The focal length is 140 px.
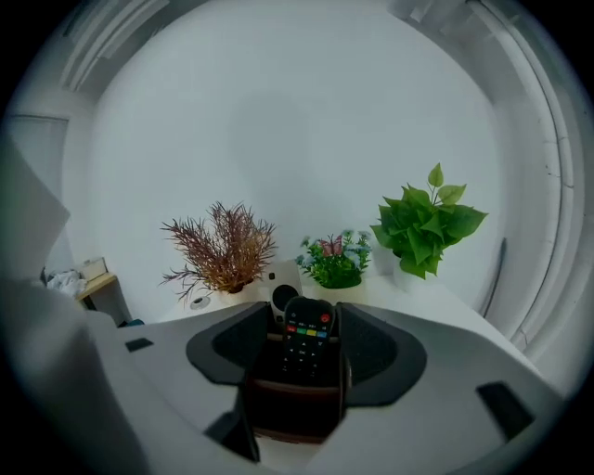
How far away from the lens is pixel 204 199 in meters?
0.366

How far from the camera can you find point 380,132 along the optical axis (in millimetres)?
296

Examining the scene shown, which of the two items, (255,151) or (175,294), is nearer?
(255,151)

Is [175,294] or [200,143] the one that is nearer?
[200,143]

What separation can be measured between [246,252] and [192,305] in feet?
0.915

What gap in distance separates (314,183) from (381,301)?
34.4 centimetres

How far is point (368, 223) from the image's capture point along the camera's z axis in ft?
1.115

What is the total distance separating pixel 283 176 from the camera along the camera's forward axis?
1.114ft

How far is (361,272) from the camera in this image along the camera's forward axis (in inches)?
11.43

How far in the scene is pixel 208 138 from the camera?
0.324 metres

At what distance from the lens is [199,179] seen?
353 mm

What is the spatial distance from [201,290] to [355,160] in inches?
24.64

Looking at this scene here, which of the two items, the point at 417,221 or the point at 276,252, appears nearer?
the point at 417,221

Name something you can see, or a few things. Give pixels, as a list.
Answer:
- white speaker (280,296)
- dark brown holder (295,405)
- black remote control (305,335)

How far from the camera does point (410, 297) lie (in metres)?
0.295

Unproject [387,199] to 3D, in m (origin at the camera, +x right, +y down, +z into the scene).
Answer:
(0.176, -0.074, 0.255)

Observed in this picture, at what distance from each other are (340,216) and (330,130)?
22.6 cm

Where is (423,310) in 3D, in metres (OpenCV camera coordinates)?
(0.287, 0.173, 0.242)
